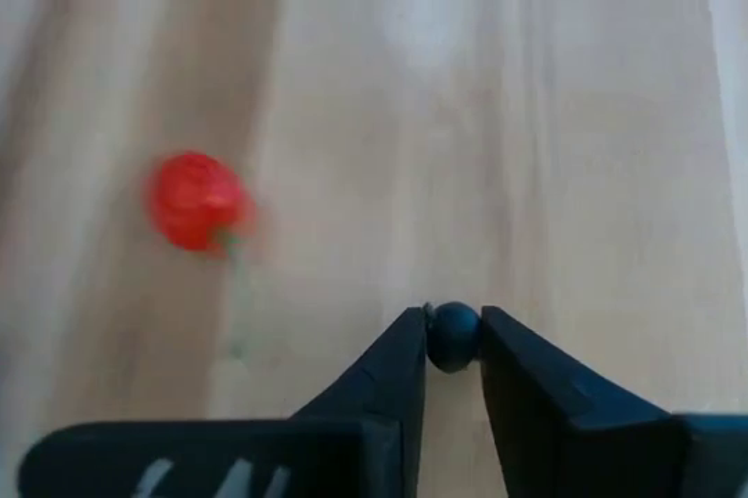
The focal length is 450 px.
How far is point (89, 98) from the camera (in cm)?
13.8
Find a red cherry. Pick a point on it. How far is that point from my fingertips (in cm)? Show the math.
Where the fingertips would meet: pixel (454, 327), depth ≈ 10.9 cm
Red cherry: pixel (201, 205), depth ≈ 10.9 cm
Ahead = object depth − fingertip depth = 10.9 − 10.9 = 0.0 cm
Right of the fingertips ≈ -6.2 cm
Down from the fingertips ≈ -3.0 cm
Distance = √(ahead² + right² + down²) = √(0.0² + (-6.2)² + (-3.0)²) = 6.9 cm
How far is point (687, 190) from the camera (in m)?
0.119
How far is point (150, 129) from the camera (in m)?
0.134
